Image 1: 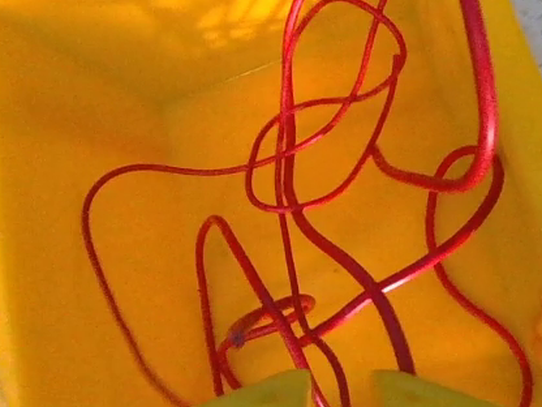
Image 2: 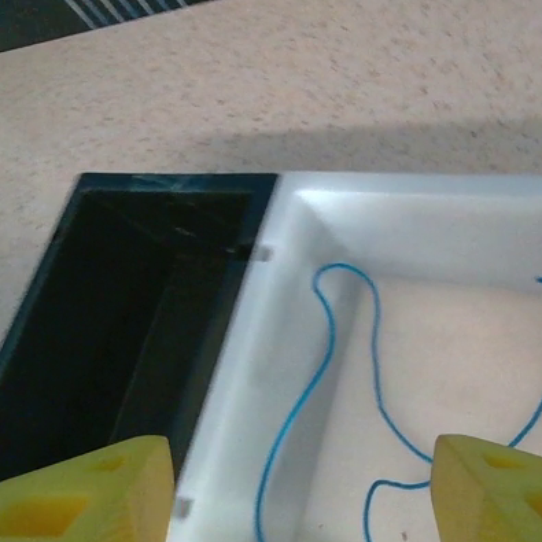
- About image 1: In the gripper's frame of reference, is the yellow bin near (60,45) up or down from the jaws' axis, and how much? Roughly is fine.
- 50 millimeters up.
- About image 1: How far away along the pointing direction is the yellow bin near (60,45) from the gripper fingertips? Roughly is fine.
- 80 millimeters.
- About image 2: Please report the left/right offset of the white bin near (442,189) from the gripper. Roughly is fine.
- 47 millimeters right.
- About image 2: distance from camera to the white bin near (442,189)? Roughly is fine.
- 175 millimeters.
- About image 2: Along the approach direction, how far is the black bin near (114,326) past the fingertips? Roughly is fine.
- 169 millimeters.
